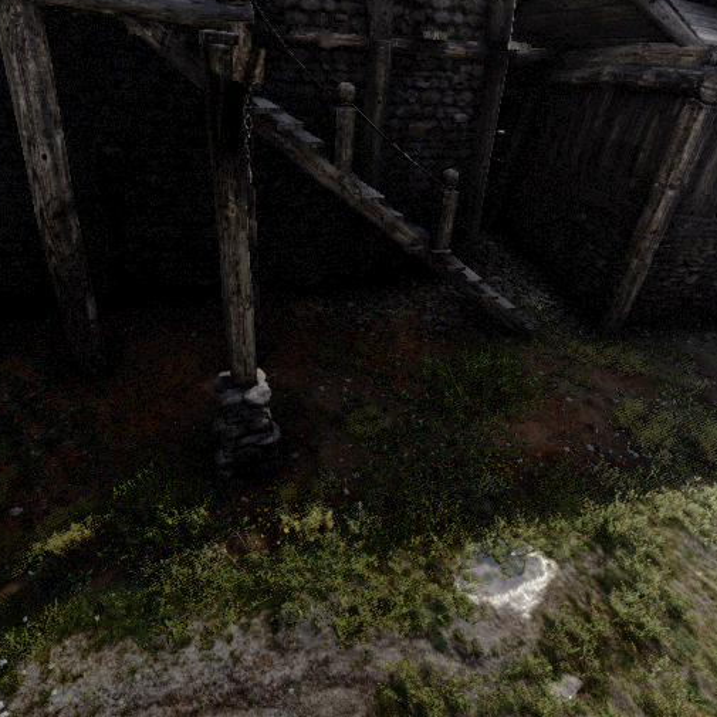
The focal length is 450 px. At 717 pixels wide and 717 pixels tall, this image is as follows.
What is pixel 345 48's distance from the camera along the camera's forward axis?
7675mm

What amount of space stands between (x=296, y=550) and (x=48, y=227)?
5.16m

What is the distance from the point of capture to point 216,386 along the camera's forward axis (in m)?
5.58

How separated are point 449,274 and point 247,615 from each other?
6151 mm

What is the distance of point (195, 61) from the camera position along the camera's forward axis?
18.0 ft

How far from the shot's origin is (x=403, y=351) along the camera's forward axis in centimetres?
877

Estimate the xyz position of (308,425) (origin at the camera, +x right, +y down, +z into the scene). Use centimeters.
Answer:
(-74, 98, 685)

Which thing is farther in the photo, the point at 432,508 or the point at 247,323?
the point at 432,508

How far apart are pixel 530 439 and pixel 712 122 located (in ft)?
22.2

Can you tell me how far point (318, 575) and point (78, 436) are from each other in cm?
381

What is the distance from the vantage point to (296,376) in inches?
309

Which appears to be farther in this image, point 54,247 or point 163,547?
point 54,247

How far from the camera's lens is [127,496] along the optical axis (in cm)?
545

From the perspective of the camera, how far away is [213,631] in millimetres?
4258

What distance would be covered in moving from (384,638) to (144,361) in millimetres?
5676

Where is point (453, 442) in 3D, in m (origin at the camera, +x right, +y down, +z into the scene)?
(1.42, 1.23, 6.84)

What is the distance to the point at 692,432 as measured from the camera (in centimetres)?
726

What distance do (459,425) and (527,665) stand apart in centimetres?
336

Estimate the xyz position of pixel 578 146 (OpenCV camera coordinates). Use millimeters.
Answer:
(5228, -5037, 10444)

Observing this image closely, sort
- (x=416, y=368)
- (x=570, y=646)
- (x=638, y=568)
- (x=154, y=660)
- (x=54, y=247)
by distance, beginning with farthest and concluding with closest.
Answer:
(x=416, y=368)
(x=54, y=247)
(x=638, y=568)
(x=570, y=646)
(x=154, y=660)

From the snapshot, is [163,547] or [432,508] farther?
[432,508]

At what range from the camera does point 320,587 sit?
4772 millimetres

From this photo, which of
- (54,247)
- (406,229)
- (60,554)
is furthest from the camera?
(406,229)
